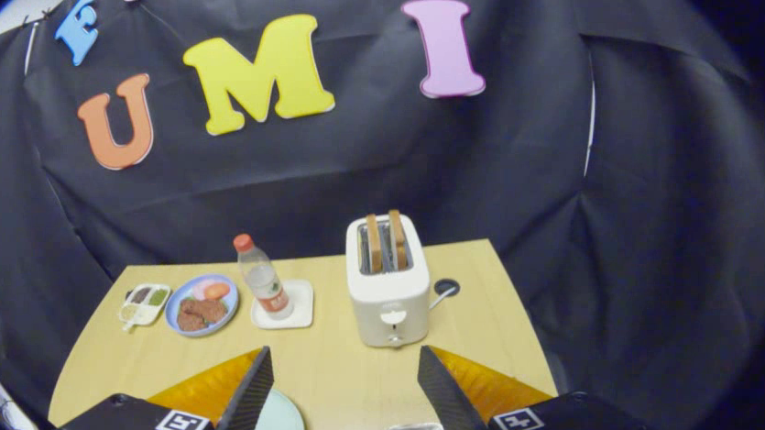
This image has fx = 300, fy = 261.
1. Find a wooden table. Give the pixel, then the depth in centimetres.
(340, 403), 40 cm
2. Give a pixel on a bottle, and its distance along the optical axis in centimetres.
(262, 277), 50 cm
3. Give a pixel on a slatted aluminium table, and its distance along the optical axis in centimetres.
No slatted aluminium table in view, so I can't say.
